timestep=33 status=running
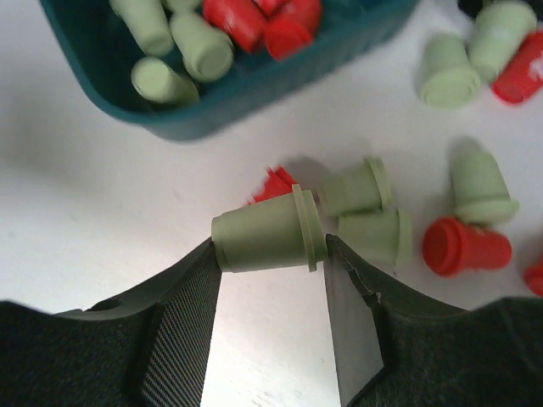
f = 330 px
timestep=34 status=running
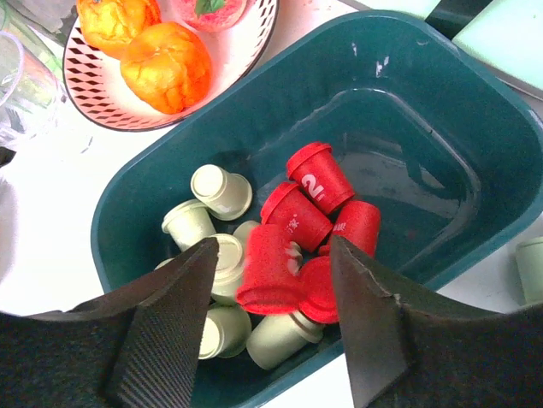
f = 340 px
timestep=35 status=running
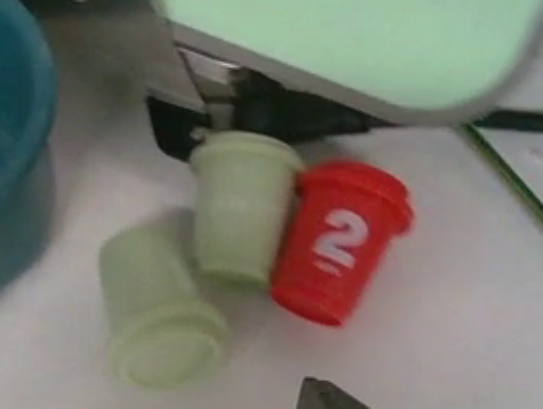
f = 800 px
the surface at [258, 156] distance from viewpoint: 0.245 meters.
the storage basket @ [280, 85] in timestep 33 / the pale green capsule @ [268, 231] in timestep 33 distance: 0.109 meters.
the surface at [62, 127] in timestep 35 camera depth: 0.284 meters.
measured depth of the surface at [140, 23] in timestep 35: 0.248 meters.
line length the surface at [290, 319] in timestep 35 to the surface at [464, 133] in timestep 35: 0.090 meters.
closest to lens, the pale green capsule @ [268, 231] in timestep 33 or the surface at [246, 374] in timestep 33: The pale green capsule @ [268, 231] in timestep 33.
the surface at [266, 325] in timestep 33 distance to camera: 0.217 meters.
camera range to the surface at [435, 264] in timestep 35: 0.264 meters.
